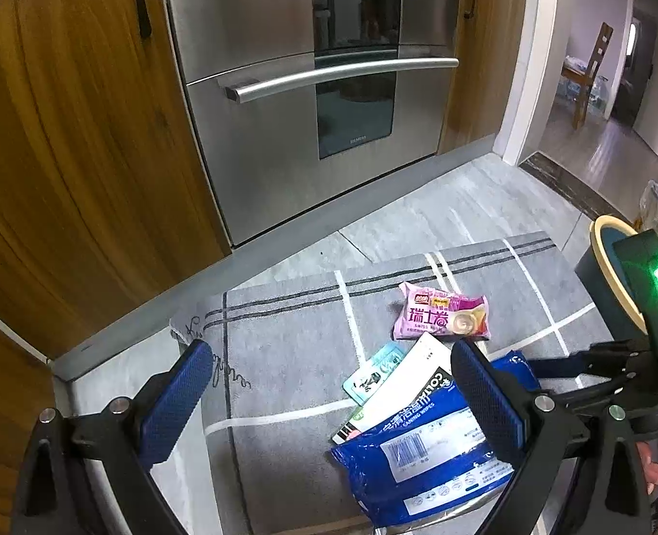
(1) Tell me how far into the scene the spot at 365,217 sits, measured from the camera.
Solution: 74.6 cm.
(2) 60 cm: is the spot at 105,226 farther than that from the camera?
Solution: Nope.
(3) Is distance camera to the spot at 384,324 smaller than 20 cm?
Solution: Nope.
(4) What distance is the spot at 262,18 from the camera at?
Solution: 28.2 cm.
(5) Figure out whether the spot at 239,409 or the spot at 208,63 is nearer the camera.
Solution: The spot at 239,409.
